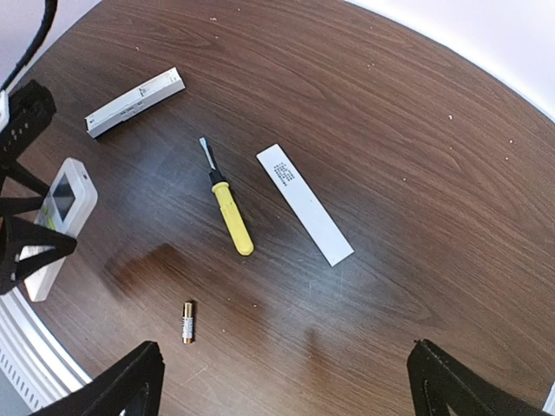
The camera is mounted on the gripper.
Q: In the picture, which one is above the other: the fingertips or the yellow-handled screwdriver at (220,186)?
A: The yellow-handled screwdriver at (220,186) appears above the fingertips in the picture.
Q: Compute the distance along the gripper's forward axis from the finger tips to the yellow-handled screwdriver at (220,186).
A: 0.231 metres forward.
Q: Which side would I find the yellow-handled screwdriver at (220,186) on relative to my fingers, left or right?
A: From what I can see, left.
